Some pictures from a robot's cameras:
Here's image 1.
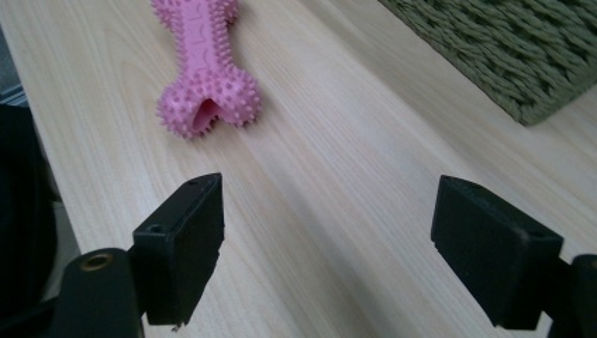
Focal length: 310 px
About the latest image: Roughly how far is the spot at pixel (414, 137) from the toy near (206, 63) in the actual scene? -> They're about 12.4 cm apart.
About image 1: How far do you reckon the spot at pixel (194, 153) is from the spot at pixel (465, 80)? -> Roughly 16.8 cm in a straight line.
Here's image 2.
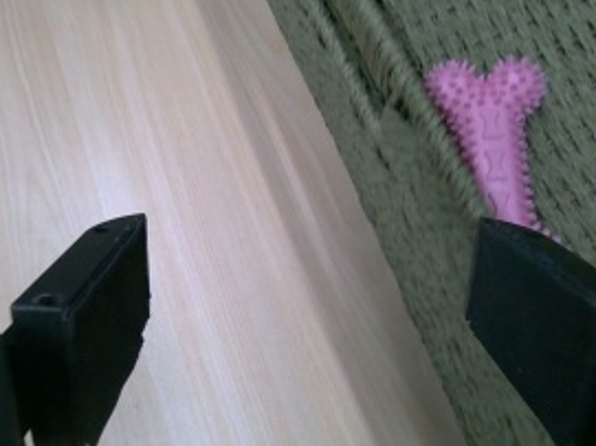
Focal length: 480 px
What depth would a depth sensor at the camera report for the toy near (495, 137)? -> Approximately 22.7 cm.
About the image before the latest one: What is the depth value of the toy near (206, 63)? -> It's about 17.2 cm away.
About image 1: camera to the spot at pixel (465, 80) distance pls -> Approximately 18.3 cm.
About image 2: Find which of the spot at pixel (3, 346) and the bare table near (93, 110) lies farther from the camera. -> It would be the bare table near (93, 110).
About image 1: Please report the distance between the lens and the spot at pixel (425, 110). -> It's 17.8 cm away.
